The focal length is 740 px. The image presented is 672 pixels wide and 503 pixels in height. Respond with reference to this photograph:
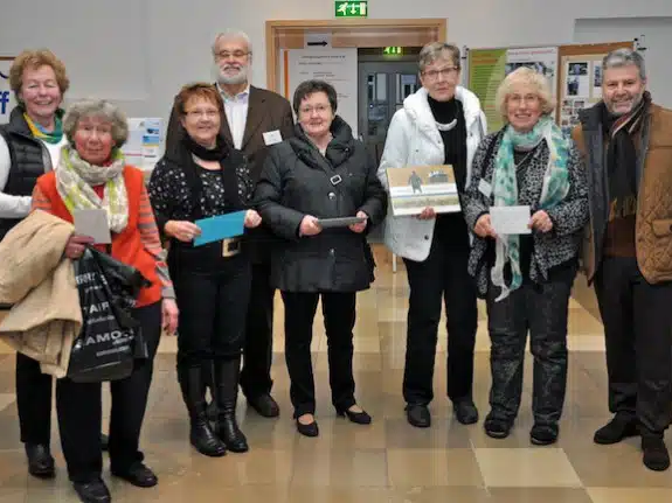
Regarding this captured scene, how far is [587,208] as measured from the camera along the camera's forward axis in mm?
3059

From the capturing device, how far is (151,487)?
2.91 m

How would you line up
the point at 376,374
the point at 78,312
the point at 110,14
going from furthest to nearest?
the point at 110,14
the point at 376,374
the point at 78,312

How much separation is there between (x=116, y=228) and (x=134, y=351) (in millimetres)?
439

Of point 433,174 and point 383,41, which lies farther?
point 383,41

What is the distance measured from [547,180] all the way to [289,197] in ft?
3.60

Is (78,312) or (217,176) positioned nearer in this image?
(78,312)

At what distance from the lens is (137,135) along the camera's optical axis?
7287mm

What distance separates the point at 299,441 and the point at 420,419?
0.58m

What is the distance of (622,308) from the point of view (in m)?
3.11

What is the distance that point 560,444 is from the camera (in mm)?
3280

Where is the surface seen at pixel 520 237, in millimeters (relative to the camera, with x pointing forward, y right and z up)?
(3167, 792, 60)

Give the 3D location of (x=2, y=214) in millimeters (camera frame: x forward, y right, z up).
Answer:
(2820, -1264, 142)

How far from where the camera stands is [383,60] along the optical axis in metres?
8.81

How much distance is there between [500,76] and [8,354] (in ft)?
17.8

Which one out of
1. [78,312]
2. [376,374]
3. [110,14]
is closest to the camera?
[78,312]

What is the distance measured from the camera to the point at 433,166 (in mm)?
3237

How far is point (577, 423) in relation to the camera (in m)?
3.52

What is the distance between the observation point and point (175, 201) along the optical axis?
2.96 m

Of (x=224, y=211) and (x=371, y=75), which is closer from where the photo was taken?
(x=224, y=211)

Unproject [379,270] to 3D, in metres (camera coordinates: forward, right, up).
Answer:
(7.70, 0.45, -0.19)

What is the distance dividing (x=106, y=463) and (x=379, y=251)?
18.8ft

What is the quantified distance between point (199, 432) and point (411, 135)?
162 centimetres
